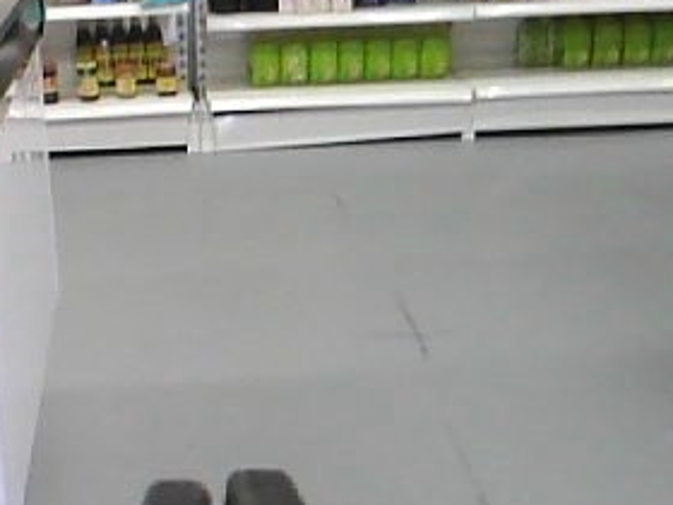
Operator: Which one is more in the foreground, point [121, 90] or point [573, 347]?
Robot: Of point [573, 347] and point [121, 90], the one nearer the lens is point [573, 347].
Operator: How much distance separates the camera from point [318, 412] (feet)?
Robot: Point [318, 412] has a depth from the camera of 7.3 ft.
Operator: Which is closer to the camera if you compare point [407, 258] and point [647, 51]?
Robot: Measured from the camera, the closer of point [407, 258] and point [647, 51] is point [407, 258].
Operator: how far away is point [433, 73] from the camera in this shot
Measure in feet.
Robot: The camera's distance to point [433, 73] comes out to 13.7 ft.
